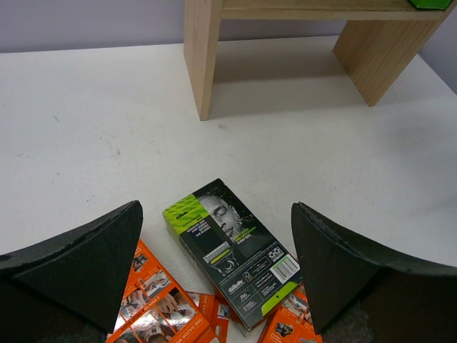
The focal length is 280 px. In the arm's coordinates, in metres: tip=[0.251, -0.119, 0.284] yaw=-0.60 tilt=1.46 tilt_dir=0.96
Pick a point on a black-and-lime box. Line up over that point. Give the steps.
Black-and-lime box: pixel (248, 264)
Going straight down, the gripper lands at: (195, 292)
Error right in the image ≈ 0.059 m
Error up in the image ≈ 0.026 m
Image right, in the arm's axes = (cos(yaw), sin(yaw)) = (cos(-0.60), sin(-0.60)) = (0.825, -0.565)
Image up, in the arm's axes = (-sin(yaw), cos(yaw)) = (0.565, 0.825)
Move = error right × image right + error up × image up = 0.059 × (0.825, -0.565) + 0.026 × (0.565, 0.825) = (0.063, -0.012) m
Goal = tip + move = (0.251, -0.119) + (0.063, -0.012) = (0.314, -0.131) m
Length of the move = √(0.063² + (-0.012)²) = 0.064 m
Already lined up (within 0.02 m)? 0.064 ≥ 0.02, so no
